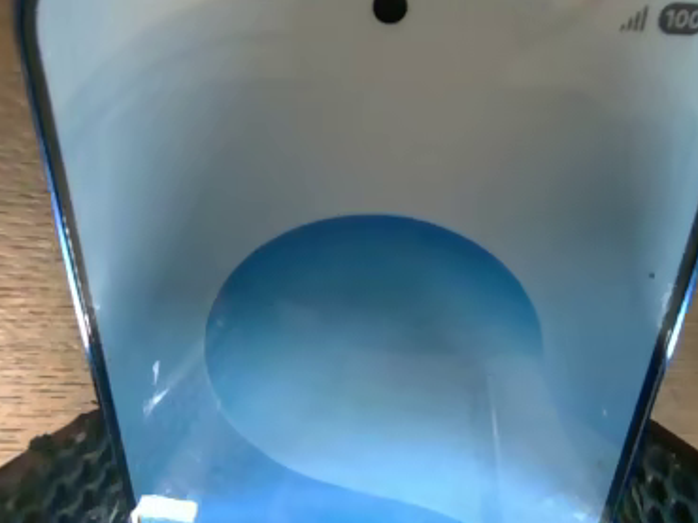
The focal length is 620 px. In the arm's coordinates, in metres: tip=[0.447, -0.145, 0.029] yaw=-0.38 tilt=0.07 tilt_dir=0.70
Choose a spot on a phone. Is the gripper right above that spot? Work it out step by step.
Phone: pixel (383, 231)
Where the gripper would land: (378, 448)
Error right in the image: about -0.001 m
Error up in the image: about 0.042 m
Image right, in the arm's axes = (cos(yaw), sin(yaw)) = (cos(-0.38), sin(-0.38)) = (0.929, -0.371)
Image up, in the arm's axes = (-sin(yaw), cos(yaw)) = (0.371, 0.929)
Move = error right * image right + error up * image up = -0.001 * (0.929, -0.371) + 0.042 * (0.371, 0.929) = (0.015, 0.039) m
Goal = tip + move = (0.447, -0.145) + (0.015, 0.039) = (0.462, -0.106) m
Distance to move = sqrt(0.015^2 + 0.039^2) = 0.042 m
Lined up (within 0.02 m)? 0.042 >= 0.02, so no
